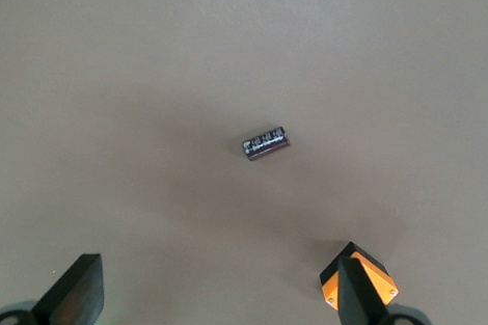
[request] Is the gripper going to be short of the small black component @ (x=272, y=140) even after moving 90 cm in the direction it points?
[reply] no
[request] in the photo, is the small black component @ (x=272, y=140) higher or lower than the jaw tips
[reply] Higher
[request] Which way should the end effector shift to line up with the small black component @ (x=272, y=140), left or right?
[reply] Right!
